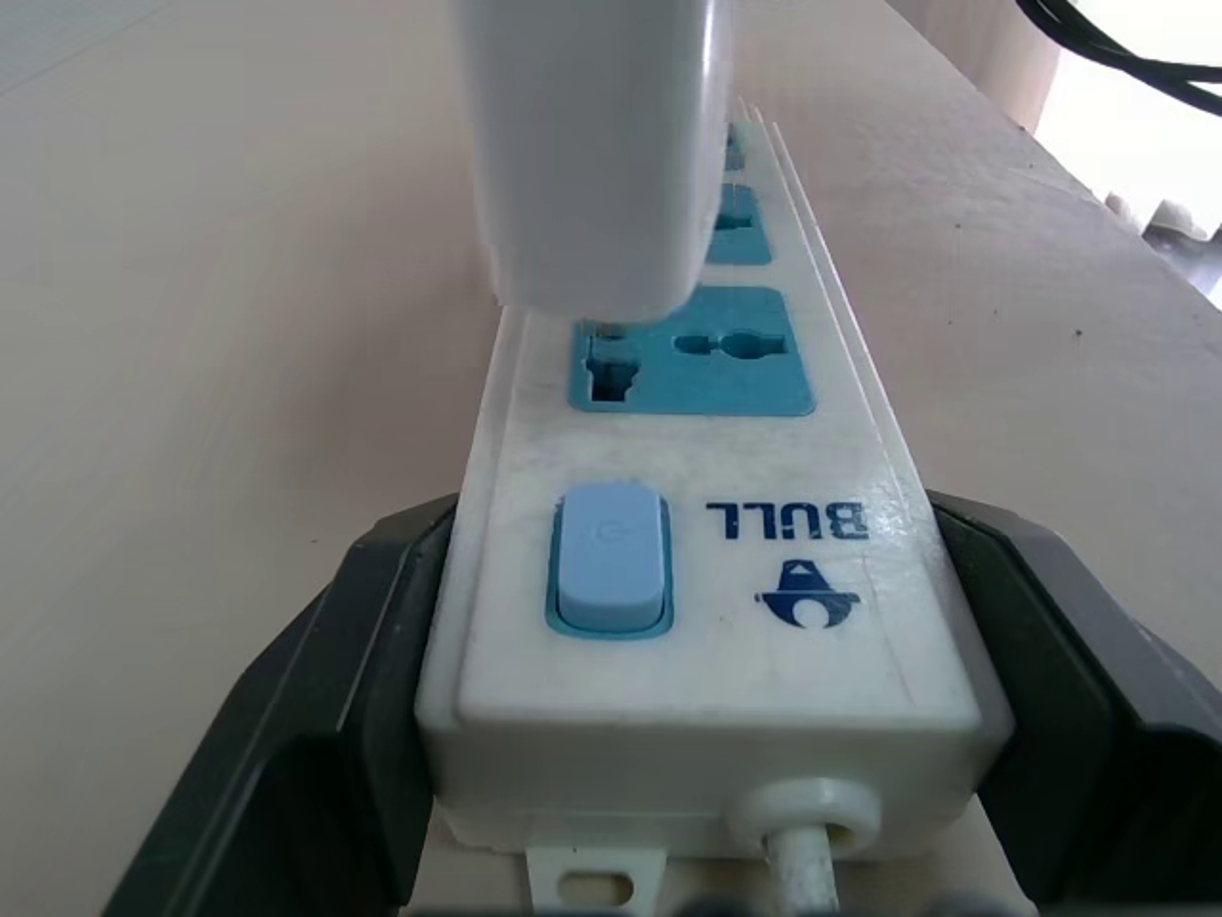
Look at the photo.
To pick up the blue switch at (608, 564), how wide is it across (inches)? 0.5 inches
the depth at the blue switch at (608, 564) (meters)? 0.078 meters
